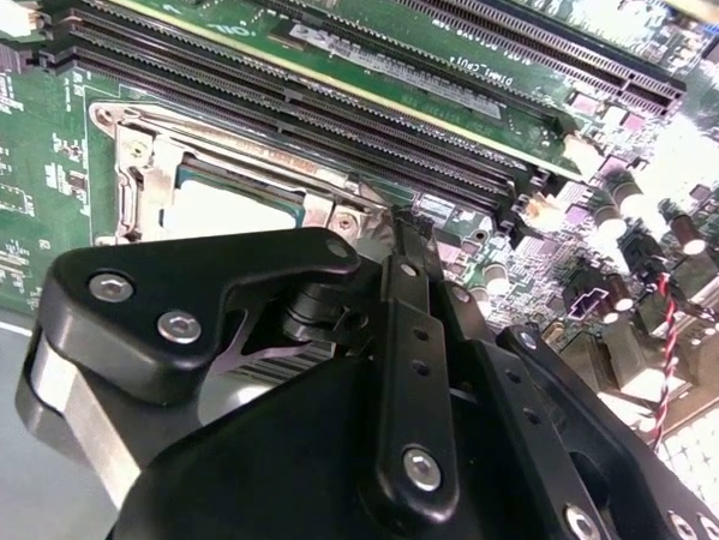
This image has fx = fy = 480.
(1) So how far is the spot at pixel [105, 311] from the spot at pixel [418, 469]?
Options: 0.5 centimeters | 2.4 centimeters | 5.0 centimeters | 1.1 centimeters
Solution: 5.0 centimeters
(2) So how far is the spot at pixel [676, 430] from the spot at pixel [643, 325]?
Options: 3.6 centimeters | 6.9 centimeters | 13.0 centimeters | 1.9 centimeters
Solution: 3.6 centimeters
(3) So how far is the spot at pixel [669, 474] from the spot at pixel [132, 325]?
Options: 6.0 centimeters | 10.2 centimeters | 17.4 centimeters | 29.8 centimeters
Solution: 10.2 centimeters
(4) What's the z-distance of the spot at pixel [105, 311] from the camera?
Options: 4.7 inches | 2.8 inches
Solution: 2.8 inches
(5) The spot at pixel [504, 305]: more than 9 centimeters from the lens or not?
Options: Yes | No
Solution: Yes
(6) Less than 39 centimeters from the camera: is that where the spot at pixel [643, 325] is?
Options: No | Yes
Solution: Yes
